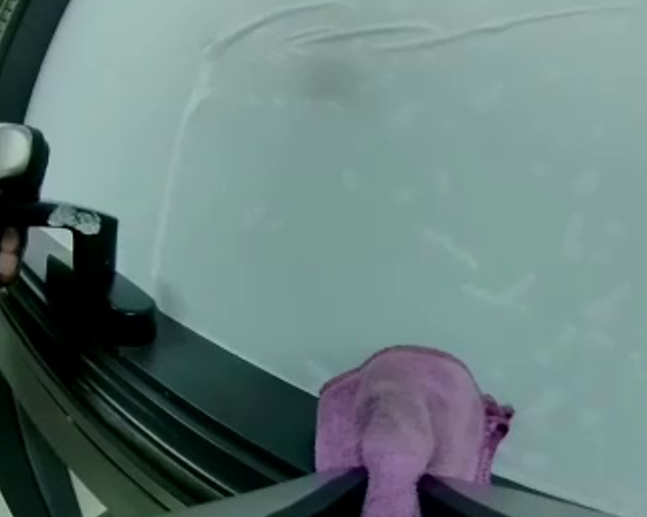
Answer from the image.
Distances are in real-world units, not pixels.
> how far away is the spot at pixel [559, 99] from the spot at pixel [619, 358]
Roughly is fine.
Around 13 cm
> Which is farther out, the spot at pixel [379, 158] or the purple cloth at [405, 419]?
The spot at pixel [379, 158]
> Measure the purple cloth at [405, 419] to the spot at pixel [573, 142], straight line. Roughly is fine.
Around 14 cm
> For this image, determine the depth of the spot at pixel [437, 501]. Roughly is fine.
Around 7 cm
